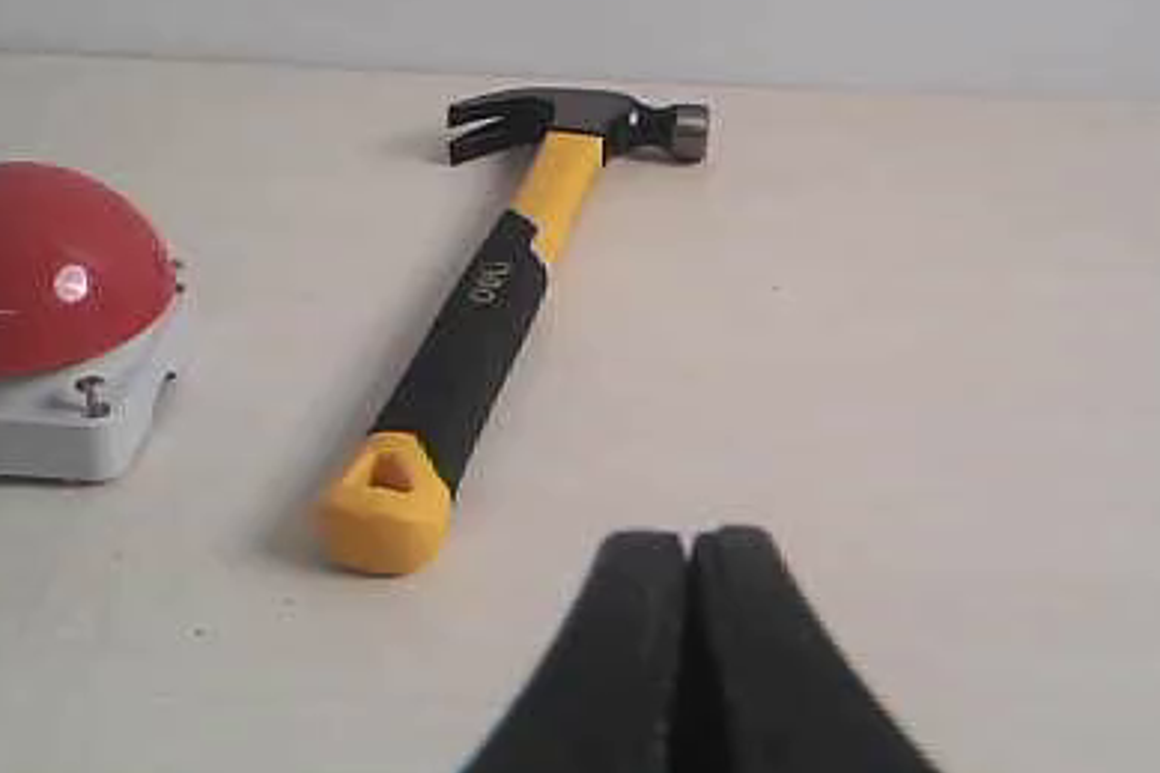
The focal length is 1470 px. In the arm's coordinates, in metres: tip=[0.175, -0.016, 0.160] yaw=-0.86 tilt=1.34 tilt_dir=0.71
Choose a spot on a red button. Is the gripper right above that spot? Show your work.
Red button: at (7, 317)
Where the gripper would land: below the picture
Offset right in the picture: about -0.167 m
Offset up in the picture: about 0.223 m
Picture right, in the arm's axes = (cos(yaw), sin(yaw)) = (cos(-0.86), sin(-0.86)) = (0.652, -0.758)
Picture up, in the arm's axes = (-sin(yaw), cos(yaw)) = (0.758, 0.652)
Move = offset right * picture right + offset up * picture up = -0.167 * (0.652, -0.758) + 0.223 * (0.758, 0.652) = (0.060, 0.272) m
New position = tip + move = (0.175, -0.016) + (0.060, 0.272) = (0.235, 0.256) m
Length of the move = sqrt(0.060^2 + 0.272^2) = 0.279 m
Lined up (within 0.02 m)? 0.279 >= 0.02, so no
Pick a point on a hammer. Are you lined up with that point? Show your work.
Hammer: at (484, 335)
Where the gripper would land: below the picture
Offset right in the picture: about -0.051 m
Offset up in the picture: about 0.270 m
Picture right, in the arm's axes = (cos(yaw), sin(yaw)) = (cos(-0.86), sin(-0.86)) = (0.652, -0.758)
Picture up, in the arm's axes = (-sin(yaw), cos(yaw)) = (0.758, 0.652)
Move = offset right * picture right + offset up * picture up = -0.051 * (0.652, -0.758) + 0.270 * (0.758, 0.652) = (0.171, 0.215) m
New position = tip + move = (0.175, -0.016) + (0.171, 0.215) = (0.346, 0.199) m
Length of the move = sqrt(0.171^2 + 0.215^2) = 0.275 m
Lined up (within 0.02 m)? 0.275 >= 0.02, so no
